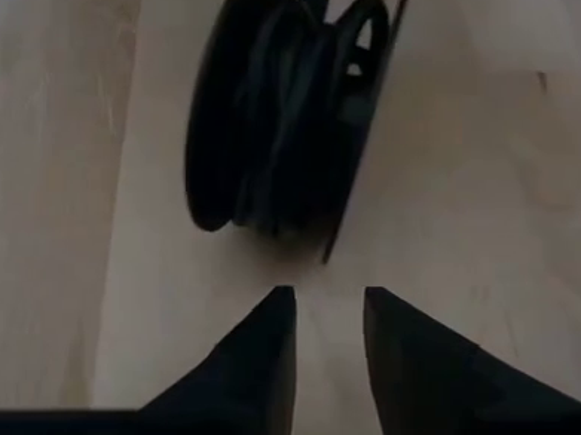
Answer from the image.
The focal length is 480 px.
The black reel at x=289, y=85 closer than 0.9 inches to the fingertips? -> no
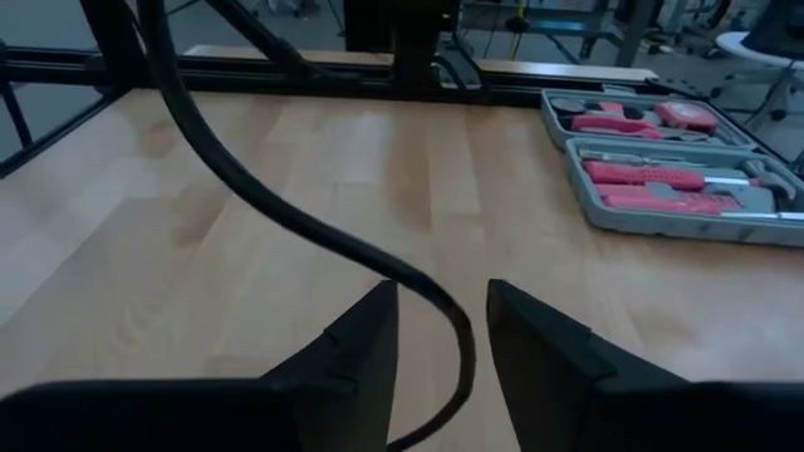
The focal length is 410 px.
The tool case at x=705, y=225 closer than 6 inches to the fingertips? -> no
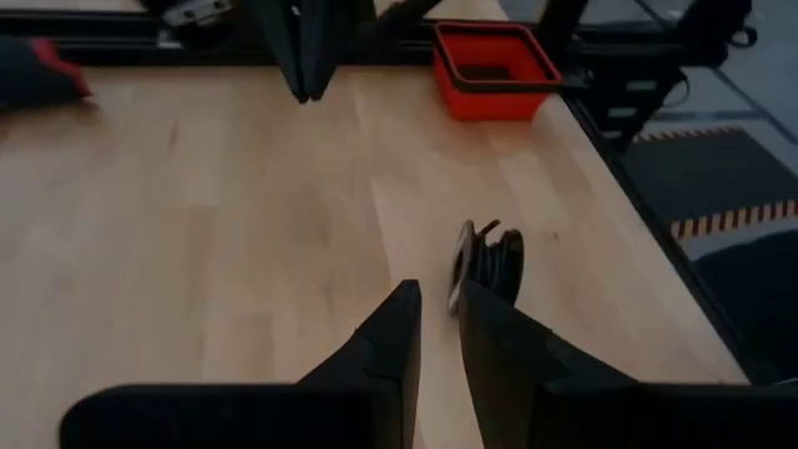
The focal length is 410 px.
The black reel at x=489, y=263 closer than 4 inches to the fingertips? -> no
